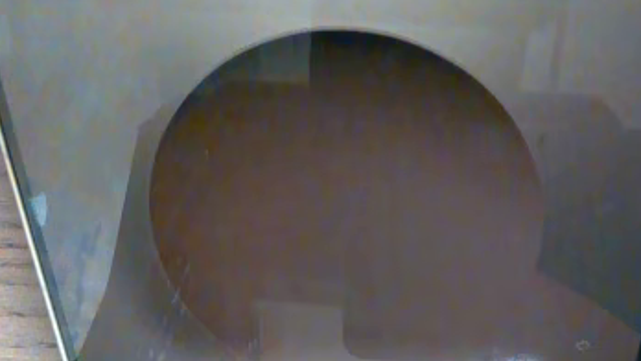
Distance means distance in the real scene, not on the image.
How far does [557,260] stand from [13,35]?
68 mm

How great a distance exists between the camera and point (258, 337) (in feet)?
0.261

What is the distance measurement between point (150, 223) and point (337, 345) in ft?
0.094

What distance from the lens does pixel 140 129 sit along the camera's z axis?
0.234 ft

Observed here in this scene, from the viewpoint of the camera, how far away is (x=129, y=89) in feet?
0.229

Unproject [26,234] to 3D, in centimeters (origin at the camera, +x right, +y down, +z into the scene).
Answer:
(-3.7, 0.7, 7.8)

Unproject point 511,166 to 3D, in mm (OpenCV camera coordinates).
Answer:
(22, -2, 69)

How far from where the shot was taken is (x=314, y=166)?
7.1 cm

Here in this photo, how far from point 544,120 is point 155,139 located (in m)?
0.045

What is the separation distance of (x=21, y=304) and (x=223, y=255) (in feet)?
0.119

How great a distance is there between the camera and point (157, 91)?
0.070 m

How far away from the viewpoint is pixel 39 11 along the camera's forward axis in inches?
2.66

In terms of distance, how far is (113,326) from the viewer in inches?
3.19

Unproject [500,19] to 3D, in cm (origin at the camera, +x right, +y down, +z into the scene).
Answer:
(1.9, -1.7, 6.3)

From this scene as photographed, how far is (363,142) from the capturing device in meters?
0.069

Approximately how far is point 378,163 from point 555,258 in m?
0.025

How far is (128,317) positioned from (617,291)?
0.064 m

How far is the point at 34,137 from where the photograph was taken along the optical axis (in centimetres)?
7.3
